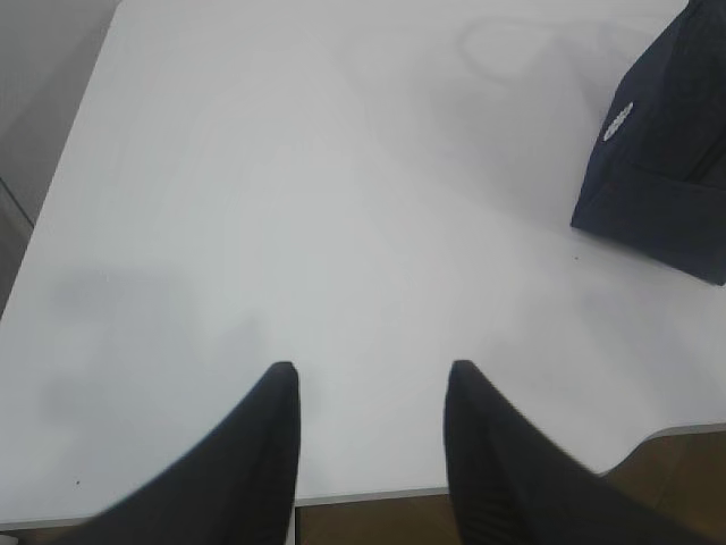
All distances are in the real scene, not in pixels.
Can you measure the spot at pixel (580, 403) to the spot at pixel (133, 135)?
Approximately 0.438 m.

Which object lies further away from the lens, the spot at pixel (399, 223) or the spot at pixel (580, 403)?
The spot at pixel (399, 223).

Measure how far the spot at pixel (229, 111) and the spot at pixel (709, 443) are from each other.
Approximately 0.487 m.

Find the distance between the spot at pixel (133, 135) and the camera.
Approximately 0.520 m.

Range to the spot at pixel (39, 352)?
Approximately 0.381 m.

